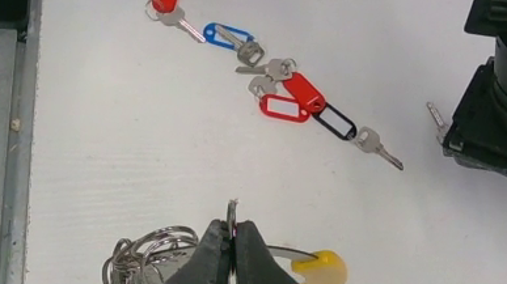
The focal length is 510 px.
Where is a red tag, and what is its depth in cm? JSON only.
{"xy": [279, 107], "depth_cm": 46.2}
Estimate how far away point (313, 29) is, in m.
0.510
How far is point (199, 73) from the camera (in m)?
0.461
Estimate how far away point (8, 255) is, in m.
0.370
